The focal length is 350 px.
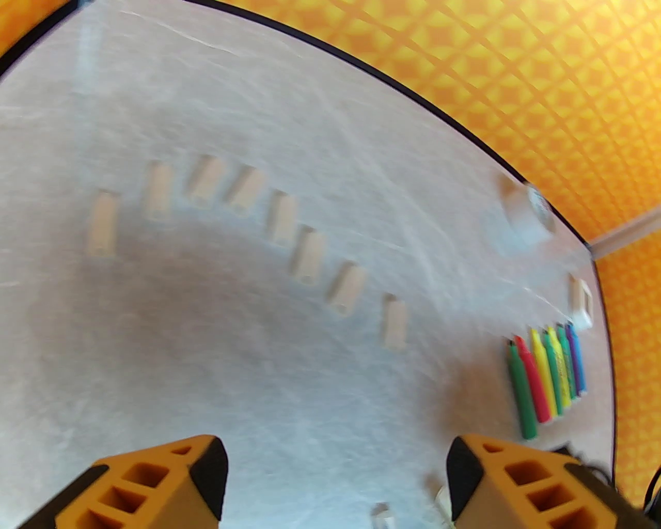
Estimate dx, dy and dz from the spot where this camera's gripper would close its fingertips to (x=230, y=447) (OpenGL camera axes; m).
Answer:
(-0.050, -0.049, -0.080)

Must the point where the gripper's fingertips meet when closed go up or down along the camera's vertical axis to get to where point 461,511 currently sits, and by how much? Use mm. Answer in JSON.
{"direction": "down", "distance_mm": 18}

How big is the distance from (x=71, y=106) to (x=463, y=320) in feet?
1.282

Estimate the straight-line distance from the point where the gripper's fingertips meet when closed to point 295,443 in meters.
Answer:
0.115

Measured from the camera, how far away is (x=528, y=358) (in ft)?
1.101

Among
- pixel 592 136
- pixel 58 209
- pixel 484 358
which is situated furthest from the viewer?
pixel 592 136

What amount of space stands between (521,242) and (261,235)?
0.387 m

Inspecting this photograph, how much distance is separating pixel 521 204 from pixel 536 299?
0.441 ft

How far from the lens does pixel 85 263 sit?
16.2 centimetres

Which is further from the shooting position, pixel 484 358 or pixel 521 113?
pixel 521 113

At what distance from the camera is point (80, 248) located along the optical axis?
0.162 metres

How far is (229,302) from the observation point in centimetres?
20.3

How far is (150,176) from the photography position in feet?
0.657

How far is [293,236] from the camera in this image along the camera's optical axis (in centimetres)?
24.3

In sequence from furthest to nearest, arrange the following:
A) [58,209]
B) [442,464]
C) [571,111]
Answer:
[571,111], [442,464], [58,209]

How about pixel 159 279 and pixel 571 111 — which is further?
pixel 571 111

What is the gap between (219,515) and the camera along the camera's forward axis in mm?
77

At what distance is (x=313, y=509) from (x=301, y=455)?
3.8 centimetres

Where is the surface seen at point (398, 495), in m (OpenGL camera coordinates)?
(0.051, -0.158, -0.212)

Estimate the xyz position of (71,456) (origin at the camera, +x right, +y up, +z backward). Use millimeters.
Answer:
(-136, -94, -121)

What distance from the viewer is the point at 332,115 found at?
31.7 cm

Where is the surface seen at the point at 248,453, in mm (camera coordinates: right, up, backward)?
(-46, -100, -176)

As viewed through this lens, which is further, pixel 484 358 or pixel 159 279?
pixel 484 358

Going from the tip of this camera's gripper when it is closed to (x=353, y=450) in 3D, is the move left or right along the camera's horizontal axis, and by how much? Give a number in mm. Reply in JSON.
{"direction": "right", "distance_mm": 21}

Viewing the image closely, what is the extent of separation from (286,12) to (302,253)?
0.343 m

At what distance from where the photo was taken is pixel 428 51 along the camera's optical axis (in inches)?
15.10

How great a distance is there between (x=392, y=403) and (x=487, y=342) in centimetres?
14.2
